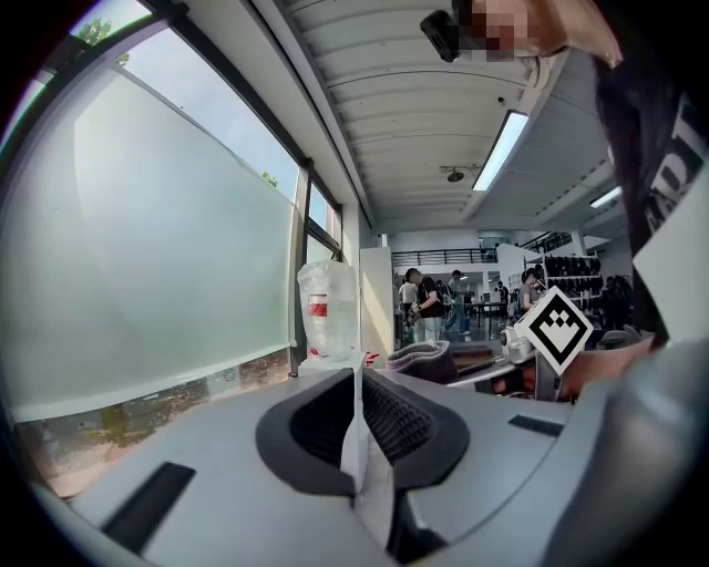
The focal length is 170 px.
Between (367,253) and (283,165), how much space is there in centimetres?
139.1

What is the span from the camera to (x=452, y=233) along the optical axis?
344.4cm

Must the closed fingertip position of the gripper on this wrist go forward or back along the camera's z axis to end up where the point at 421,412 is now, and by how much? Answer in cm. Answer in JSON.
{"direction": "back", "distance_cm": 5.2}

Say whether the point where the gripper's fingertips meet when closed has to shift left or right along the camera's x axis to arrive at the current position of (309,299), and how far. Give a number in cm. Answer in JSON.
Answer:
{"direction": "left", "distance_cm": 23.0}

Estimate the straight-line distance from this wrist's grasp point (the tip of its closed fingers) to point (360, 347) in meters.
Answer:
2.08

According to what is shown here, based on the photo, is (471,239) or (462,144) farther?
(471,239)

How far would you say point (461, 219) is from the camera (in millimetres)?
2856

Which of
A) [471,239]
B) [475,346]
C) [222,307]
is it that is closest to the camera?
[222,307]

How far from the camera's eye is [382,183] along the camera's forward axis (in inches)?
88.48

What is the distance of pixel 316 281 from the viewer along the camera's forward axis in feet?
2.46

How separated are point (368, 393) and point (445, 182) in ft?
9.43

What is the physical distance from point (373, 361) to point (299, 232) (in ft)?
5.10

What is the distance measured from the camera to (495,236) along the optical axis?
316.9cm

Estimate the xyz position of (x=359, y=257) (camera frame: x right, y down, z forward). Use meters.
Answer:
(0.035, -0.381, 2.207)

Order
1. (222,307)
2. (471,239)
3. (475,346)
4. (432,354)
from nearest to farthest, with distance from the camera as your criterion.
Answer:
(432,354), (222,307), (475,346), (471,239)

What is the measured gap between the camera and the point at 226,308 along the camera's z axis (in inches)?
30.27

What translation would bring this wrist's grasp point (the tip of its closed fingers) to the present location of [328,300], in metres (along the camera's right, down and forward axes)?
(-0.134, 0.012, 0.624)

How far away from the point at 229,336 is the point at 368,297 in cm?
158.5

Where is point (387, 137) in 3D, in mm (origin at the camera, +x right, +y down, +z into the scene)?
(330, -1618, 1462)

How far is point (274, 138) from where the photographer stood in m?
1.07

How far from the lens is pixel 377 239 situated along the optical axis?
3.67 metres

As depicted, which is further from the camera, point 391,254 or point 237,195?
point 391,254

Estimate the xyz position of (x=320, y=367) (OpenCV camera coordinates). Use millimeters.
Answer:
(-161, 363, 699)

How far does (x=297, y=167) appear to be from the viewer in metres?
1.46

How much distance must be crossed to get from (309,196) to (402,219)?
7.570 ft

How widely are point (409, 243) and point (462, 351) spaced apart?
2.49 m

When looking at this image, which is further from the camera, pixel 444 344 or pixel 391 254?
pixel 391 254
